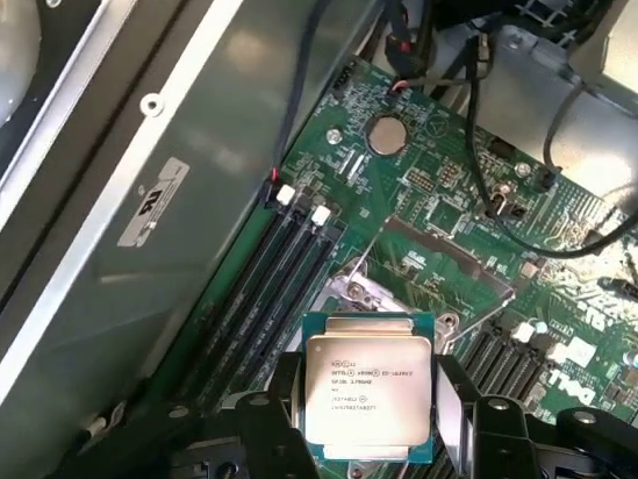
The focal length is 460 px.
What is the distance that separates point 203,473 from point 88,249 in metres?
0.053

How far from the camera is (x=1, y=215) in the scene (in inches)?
11.28

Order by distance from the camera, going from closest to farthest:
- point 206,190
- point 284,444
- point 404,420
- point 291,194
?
1. point 284,444
2. point 404,420
3. point 206,190
4. point 291,194

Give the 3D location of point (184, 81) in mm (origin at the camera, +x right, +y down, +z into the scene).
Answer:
(-28, -33, 97)

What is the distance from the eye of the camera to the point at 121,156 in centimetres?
9.7

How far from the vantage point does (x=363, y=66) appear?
0.810ft

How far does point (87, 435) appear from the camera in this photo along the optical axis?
8.43 inches

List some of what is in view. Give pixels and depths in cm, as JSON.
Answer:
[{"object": "cpu", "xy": [370, 386], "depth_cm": 13.8}, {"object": "socket", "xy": [363, 291], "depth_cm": 23.8}]

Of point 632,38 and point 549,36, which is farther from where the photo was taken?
point 549,36

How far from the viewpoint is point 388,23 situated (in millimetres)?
260

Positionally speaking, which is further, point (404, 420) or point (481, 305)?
point (481, 305)

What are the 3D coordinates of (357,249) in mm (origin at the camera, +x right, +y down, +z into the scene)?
(21, 5, 245)

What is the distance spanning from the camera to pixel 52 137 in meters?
0.284

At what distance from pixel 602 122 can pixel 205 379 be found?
26.2cm

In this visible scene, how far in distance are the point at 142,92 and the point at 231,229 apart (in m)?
0.148

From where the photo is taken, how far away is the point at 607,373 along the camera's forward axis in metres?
0.234

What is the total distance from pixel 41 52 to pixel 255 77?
198mm

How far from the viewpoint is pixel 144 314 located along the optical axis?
195mm
